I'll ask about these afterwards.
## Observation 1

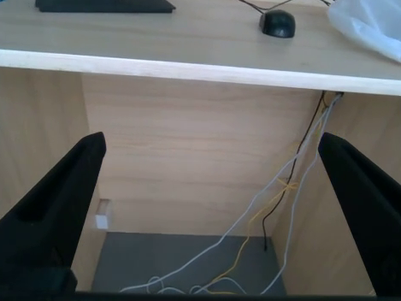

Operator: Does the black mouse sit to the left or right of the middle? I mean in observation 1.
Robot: right
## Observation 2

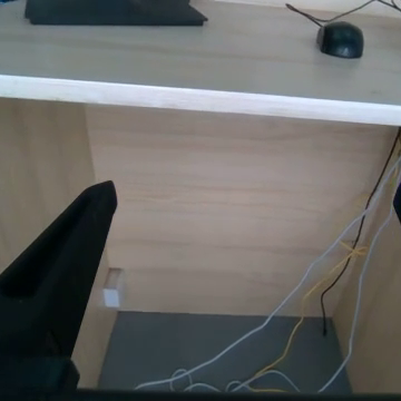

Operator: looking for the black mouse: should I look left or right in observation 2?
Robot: right
